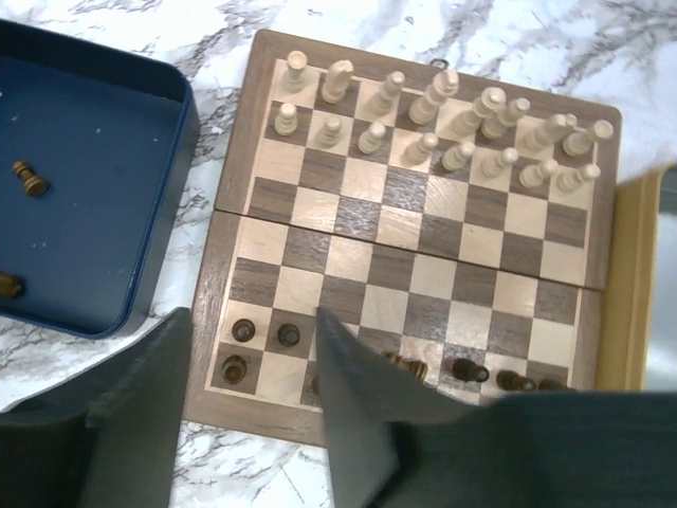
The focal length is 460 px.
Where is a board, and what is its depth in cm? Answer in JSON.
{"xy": [462, 216], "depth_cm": 33.1}
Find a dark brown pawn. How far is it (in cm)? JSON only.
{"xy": [35, 185], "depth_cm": 32.7}
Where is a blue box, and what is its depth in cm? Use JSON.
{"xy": [67, 105], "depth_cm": 34.9}
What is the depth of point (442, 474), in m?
0.047
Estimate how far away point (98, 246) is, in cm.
33.7
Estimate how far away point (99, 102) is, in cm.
35.1
